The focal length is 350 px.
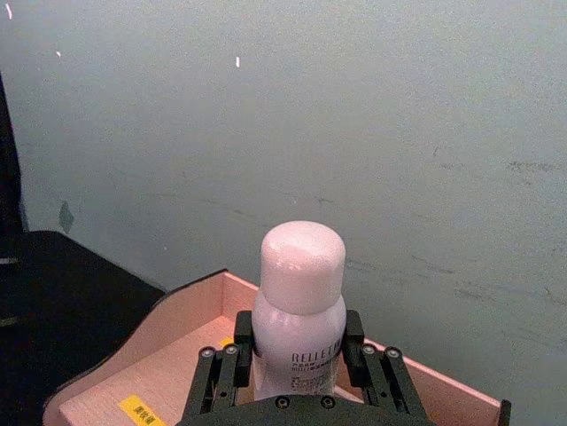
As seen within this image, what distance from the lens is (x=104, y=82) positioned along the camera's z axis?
0.568 m

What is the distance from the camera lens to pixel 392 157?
12.96 inches

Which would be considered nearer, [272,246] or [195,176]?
[272,246]

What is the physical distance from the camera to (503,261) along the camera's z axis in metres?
0.294

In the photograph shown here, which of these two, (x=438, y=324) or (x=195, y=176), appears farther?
(x=195, y=176)

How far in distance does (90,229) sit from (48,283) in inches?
5.94

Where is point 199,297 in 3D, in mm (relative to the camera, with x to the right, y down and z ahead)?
(-85, 88, 361)

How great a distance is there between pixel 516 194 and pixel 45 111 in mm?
817

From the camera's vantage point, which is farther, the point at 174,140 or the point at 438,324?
the point at 174,140

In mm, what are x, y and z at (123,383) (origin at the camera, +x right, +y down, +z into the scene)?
(-132, 143, 290)

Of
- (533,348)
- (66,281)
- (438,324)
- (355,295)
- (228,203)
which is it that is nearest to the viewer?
(533,348)

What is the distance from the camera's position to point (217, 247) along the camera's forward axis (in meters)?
0.497

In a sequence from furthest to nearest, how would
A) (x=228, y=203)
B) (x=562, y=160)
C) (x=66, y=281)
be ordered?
(x=66, y=281)
(x=228, y=203)
(x=562, y=160)

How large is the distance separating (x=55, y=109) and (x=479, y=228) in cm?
75.8

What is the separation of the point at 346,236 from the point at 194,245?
0.252 metres

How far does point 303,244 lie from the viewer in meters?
0.131

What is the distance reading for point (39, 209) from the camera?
2.710 feet

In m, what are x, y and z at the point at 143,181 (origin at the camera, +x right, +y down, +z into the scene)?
(-0.223, -0.051, 0.565)

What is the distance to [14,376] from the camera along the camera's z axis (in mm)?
390

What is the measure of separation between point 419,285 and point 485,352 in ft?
0.266

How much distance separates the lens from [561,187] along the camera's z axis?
26.1 centimetres

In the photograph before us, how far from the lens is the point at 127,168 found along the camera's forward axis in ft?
1.915

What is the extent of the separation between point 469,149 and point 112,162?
1.804ft
